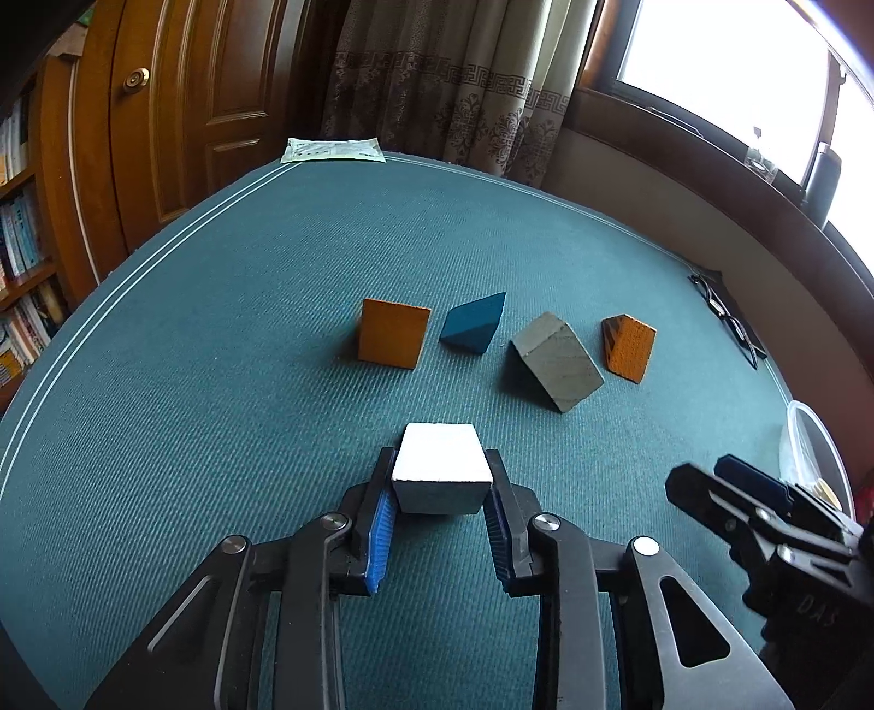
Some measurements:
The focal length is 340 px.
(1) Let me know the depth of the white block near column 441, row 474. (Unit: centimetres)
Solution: 9.8 cm
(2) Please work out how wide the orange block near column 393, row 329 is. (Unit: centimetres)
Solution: 2.9 cm
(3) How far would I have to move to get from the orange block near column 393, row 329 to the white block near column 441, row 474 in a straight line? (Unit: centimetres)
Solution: 7.5 cm
